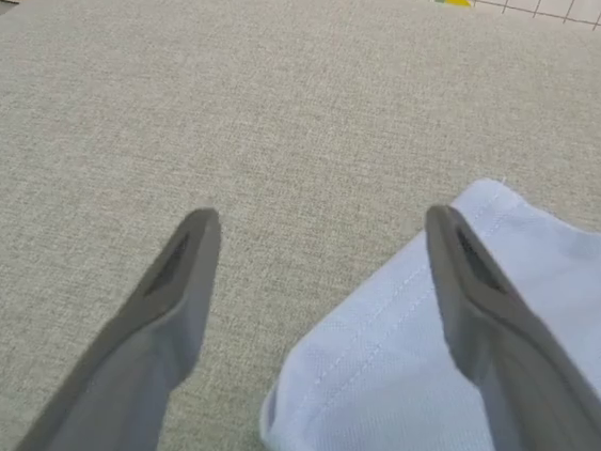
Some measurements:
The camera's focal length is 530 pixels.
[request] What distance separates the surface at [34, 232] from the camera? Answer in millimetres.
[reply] 194 millimetres
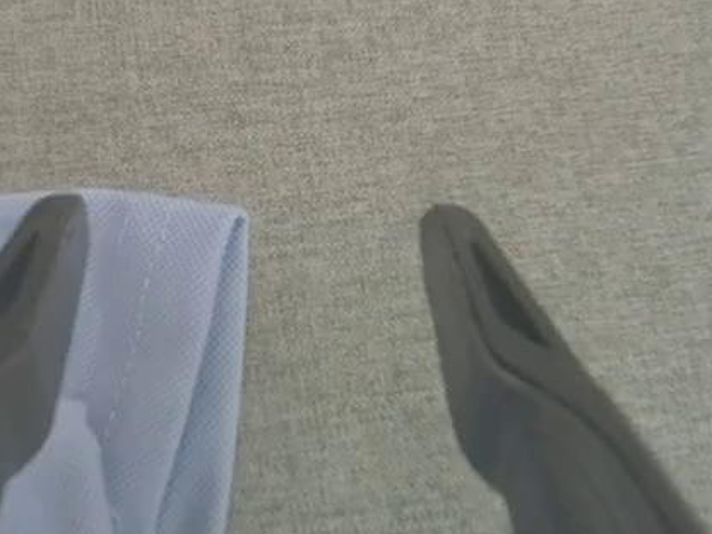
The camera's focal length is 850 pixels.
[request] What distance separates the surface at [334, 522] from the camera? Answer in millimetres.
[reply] 138 millimetres
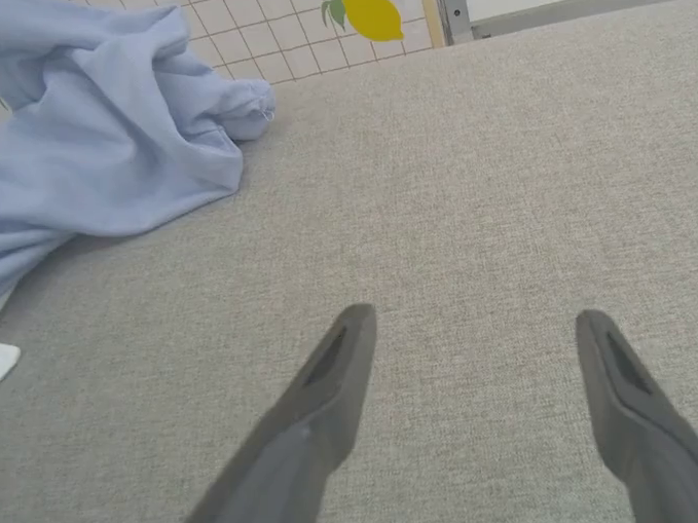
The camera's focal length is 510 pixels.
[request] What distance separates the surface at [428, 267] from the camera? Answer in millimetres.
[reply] 223 millimetres
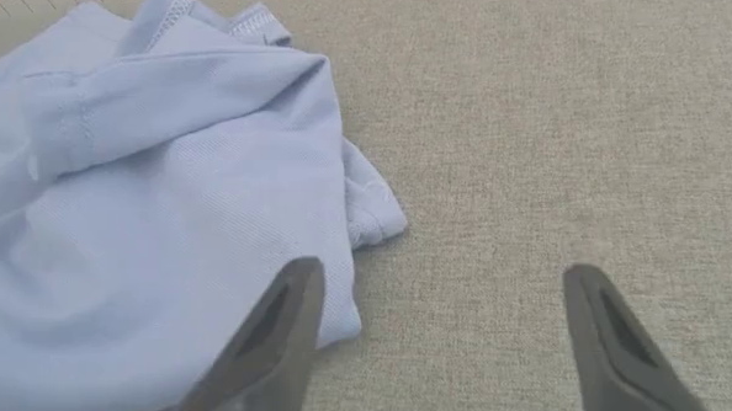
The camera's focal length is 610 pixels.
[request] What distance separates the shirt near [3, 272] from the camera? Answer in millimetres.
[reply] 207 millimetres
